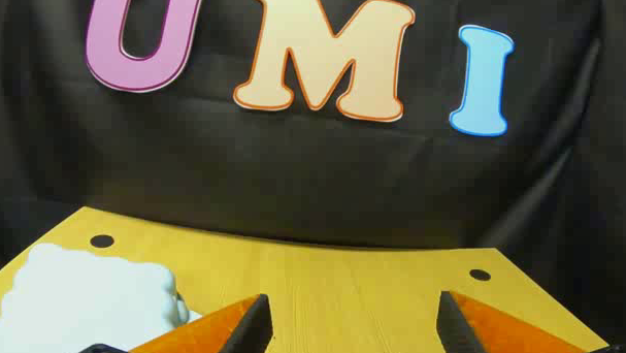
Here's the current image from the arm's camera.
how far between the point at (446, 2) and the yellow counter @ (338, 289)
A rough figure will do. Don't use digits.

Six hundred ninety-two millimetres.

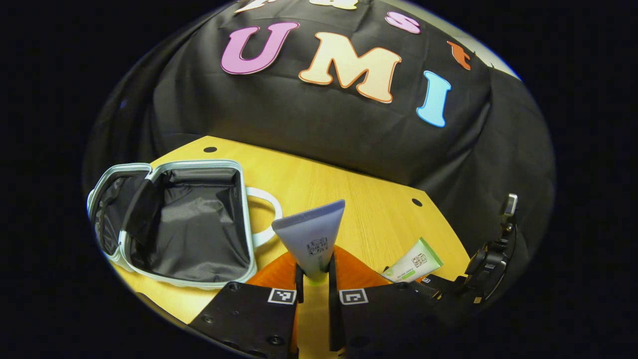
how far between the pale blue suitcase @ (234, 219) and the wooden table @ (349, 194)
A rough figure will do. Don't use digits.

Three hundred sixteen millimetres.

